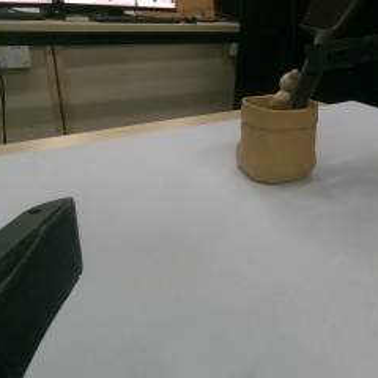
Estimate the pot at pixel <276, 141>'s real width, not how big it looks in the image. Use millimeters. 76 millimeters
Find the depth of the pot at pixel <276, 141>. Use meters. 0.327 meters
